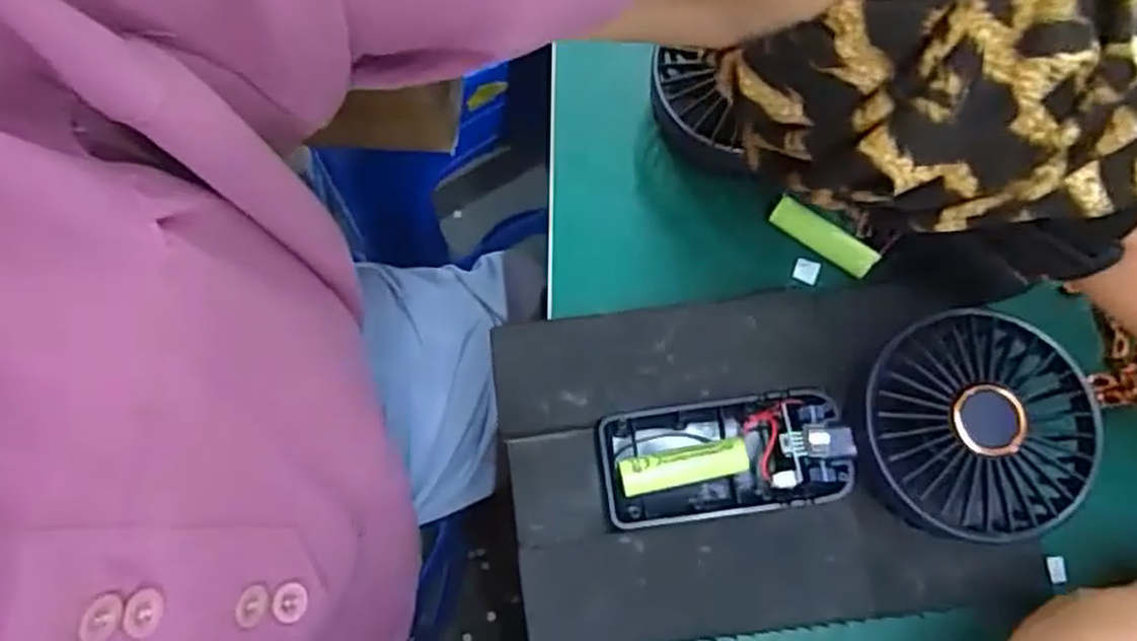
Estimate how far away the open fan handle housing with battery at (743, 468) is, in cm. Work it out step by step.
Opposite edges: (601, 476), (853, 439)
True size ≈ 10.0 cm
Size in the image = √((853 - 601)² + (476 - 439)²) = 255 px
Focal length ≈ 800 px
Distance from the camera = focal length × true size / size in the image = 800 × 10.0 / 255 = 31.4 cm
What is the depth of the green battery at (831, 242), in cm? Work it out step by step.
Opposite edges: (774, 206), (870, 268)
True size ≈ 5.2 cm
Size in the image = √((870 - 774)² + (268 - 206)²) = 114 px
Distance from the camera = focal length × true size / size in the image = 800 × 5.2 / 114 = 36.5 cm
